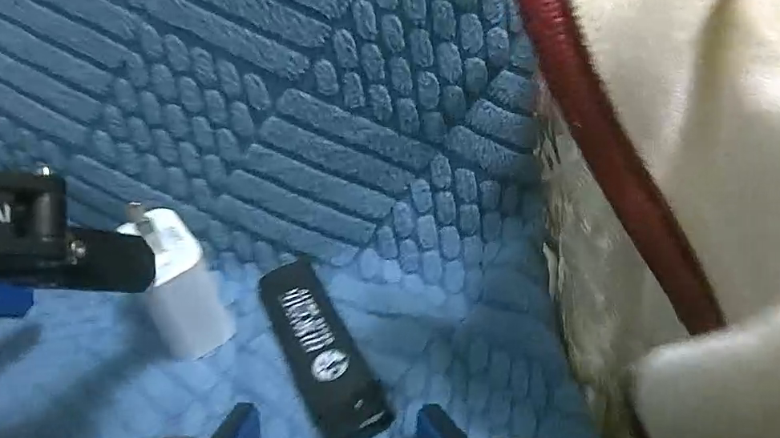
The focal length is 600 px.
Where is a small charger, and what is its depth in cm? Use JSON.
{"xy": [186, 306], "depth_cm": 21.1}
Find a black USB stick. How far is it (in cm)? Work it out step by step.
Position in the image: (341, 393)
Opposite edges: (290, 368), (354, 340)
Span in the image = √((354 - 290)² + (368 - 340)²) = 70 px
Real span ≈ 2.4 cm
Distance from the camera = focal length · real span / span in the image = 600 · 2.4 / 70 = 20.6 cm
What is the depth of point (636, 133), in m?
0.11
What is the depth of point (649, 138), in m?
0.11
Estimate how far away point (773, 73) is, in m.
0.08
